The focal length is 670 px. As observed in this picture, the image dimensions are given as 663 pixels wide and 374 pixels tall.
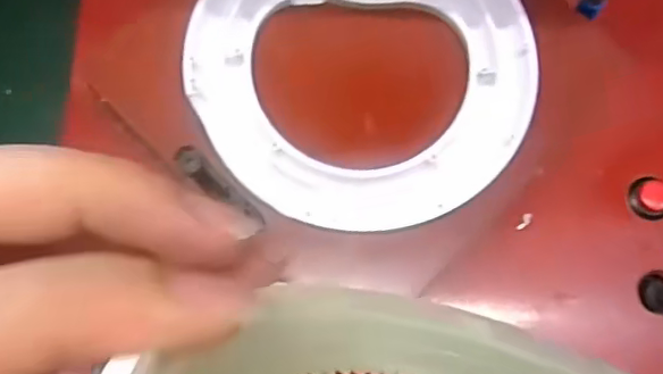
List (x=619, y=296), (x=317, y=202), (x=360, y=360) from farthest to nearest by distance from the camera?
(x=619, y=296) > (x=317, y=202) > (x=360, y=360)

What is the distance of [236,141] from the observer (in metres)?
0.26

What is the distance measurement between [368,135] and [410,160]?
0.063 ft

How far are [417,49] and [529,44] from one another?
4.4cm

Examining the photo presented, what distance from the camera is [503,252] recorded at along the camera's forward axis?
10.95 inches

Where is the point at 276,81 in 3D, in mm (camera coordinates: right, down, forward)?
(-21, -41, 259)

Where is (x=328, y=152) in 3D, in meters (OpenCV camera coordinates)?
(-0.001, -0.013, 0.252)

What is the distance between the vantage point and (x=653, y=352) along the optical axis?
269 millimetres

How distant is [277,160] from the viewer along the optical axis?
0.827 ft

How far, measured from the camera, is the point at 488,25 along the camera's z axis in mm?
265

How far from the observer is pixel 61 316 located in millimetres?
98

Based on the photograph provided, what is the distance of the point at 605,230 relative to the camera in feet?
0.92

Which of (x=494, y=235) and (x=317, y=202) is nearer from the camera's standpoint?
(x=317, y=202)

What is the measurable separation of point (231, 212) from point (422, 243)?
0.439 feet

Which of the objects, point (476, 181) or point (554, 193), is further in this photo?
point (554, 193)

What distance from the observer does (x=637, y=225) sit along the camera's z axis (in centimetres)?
28.1

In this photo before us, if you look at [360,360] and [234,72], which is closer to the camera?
[360,360]

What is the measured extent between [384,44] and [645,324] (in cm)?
15.5

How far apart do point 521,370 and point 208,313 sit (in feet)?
0.29

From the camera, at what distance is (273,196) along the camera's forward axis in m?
0.25

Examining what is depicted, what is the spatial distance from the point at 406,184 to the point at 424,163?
0.036 feet

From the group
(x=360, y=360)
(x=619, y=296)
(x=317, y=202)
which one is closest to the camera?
(x=360, y=360)

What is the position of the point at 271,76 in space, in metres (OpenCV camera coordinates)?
(-0.023, -0.043, 0.259)
